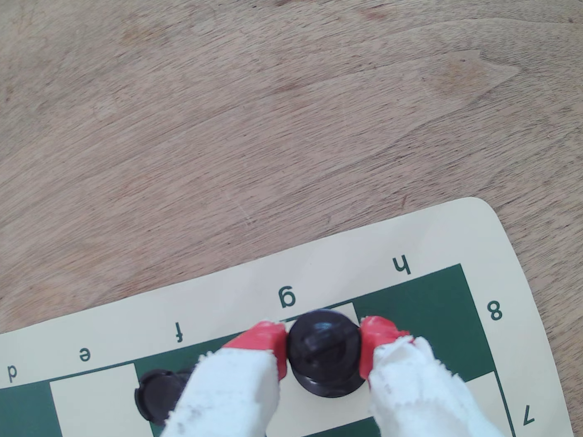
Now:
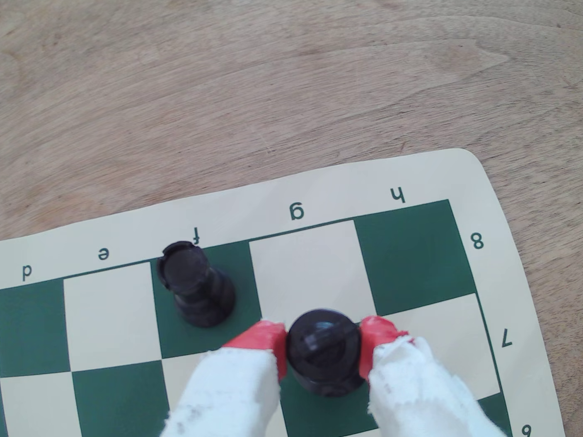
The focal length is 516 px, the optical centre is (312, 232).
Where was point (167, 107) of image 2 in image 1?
[130, 174]
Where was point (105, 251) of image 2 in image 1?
[85, 351]
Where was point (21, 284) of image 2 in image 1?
[9, 386]
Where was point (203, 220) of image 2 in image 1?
[184, 314]
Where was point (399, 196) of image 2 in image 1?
[403, 266]
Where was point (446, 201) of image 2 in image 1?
[458, 266]
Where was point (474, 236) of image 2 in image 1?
[491, 305]
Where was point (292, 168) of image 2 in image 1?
[277, 242]
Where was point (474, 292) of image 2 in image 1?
[492, 370]
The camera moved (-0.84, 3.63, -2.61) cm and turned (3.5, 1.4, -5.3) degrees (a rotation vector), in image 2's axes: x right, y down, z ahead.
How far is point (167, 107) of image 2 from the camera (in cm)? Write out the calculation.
Match in image 1: (130, 174)
Lens distortion: too large to triangulate
Depth by eye ≈ 20.5 cm
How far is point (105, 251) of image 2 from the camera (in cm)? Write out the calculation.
Match in image 1: (85, 351)
Lens distortion: too large to triangulate
Depth by eye ≈ 17.9 cm
